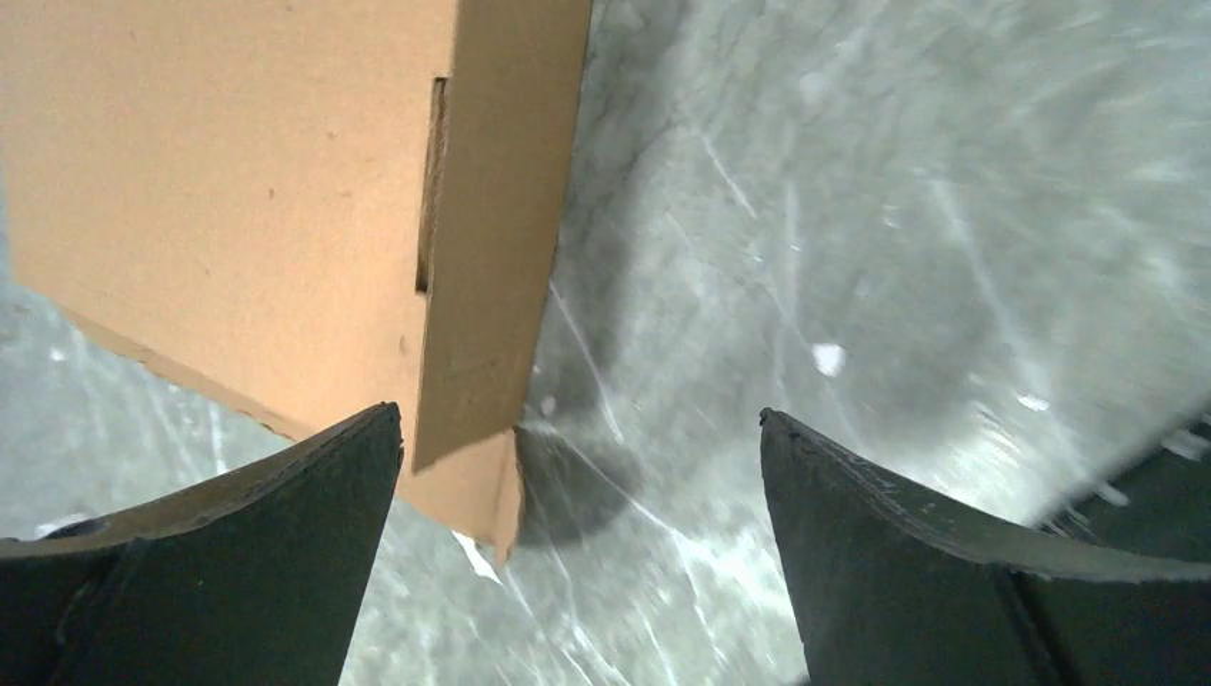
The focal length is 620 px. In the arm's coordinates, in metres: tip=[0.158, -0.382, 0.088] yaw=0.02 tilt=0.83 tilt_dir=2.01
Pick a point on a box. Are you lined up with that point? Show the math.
Box: pixel (283, 160)
Where the gripper would land, going straight down: (672, 368)
Error right in the picture ≈ -0.111 m
Error up in the picture ≈ 0.068 m
Picture right, in the arm's axes = (cos(yaw), sin(yaw)) = (cos(0.02), sin(0.02)) = (1.000, 0.020)
Picture up, in the arm's axes = (-sin(yaw), cos(yaw)) = (-0.020, 1.000)
Move = error right × picture right + error up × picture up = -0.111 × (1.000, 0.020) + 0.068 × (-0.020, 1.000) = (-0.112, 0.066) m
New position = tip + move = (0.158, -0.382) + (-0.112, 0.066) = (0.046, -0.316) m
Distance to move = √((-0.112)² + 0.066²) = 0.130 m
Lined up (within 0.02 m)? 0.130 ≥ 0.02, so no
